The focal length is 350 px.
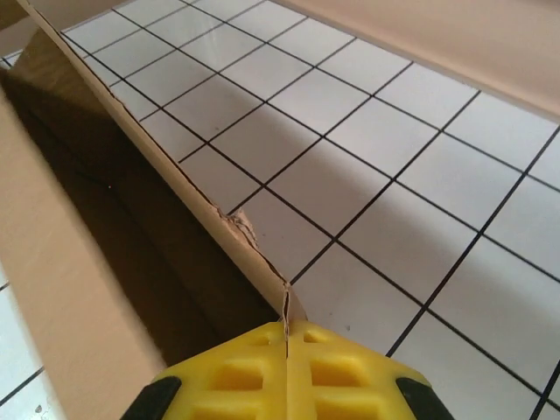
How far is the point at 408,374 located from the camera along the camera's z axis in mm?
64

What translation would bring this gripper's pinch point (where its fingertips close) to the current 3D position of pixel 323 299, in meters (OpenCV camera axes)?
(0.036, 0.042, 0.213)

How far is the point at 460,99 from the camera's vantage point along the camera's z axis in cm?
44.0

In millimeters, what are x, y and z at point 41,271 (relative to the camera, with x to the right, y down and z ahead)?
(-110, 27, 159)

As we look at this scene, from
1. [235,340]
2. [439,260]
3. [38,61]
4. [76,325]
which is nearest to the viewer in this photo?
[235,340]

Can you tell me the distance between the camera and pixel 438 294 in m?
0.302

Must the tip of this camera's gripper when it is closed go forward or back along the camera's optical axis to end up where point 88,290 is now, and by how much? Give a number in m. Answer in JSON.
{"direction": "forward", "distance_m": 0.057}

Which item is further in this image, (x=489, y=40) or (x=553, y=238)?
(x=489, y=40)

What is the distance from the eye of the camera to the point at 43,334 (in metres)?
0.149

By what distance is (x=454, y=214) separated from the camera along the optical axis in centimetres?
34.6

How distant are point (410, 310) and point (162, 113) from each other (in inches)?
15.00

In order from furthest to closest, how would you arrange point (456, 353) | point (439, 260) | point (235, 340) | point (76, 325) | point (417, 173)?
1. point (417, 173)
2. point (439, 260)
3. point (456, 353)
4. point (76, 325)
5. point (235, 340)

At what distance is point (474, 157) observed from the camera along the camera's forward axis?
38.5 cm

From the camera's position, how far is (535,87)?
429 millimetres

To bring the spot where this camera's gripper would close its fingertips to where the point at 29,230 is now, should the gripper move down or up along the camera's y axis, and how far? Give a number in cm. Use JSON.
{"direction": "up", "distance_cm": 2.6}

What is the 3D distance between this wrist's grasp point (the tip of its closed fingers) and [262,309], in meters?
0.196

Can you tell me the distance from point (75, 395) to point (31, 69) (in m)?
0.236

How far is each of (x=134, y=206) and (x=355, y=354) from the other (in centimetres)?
31.1

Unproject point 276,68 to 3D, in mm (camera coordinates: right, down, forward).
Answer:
(-4, -209, 497)

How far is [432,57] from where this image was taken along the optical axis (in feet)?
1.616

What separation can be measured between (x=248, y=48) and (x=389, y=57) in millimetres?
213

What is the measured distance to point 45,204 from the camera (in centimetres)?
17.2

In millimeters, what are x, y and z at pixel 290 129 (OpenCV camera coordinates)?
(14, -103, 426)

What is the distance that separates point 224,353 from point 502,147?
1.406 ft

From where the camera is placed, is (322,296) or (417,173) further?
(417,173)

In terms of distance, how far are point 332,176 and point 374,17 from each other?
0.310 meters

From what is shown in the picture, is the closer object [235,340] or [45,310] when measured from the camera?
[235,340]
